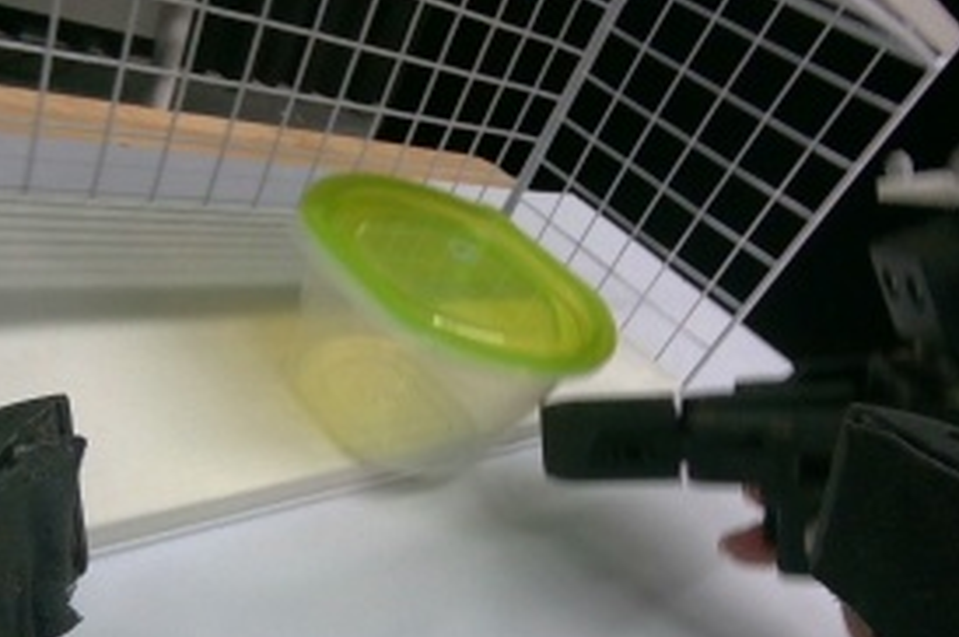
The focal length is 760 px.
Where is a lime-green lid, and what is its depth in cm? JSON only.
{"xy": [432, 253], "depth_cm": 26.7}
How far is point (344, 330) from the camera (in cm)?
21.9
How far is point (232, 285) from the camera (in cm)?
29.4
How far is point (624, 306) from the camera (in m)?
0.460
